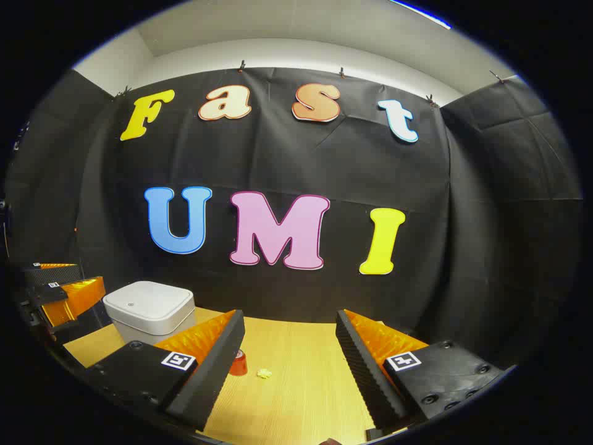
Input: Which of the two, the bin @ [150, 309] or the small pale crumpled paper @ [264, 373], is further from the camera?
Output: The small pale crumpled paper
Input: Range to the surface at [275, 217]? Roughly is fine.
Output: About 0.76 metres
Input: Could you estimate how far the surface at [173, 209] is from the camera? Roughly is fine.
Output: About 0.70 metres
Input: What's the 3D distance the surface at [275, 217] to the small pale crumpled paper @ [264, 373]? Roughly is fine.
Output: About 0.65 metres
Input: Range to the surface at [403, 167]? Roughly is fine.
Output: About 0.76 metres
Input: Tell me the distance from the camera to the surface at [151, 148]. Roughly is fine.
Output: About 0.65 metres
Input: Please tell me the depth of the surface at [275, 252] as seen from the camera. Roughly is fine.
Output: About 0.78 metres
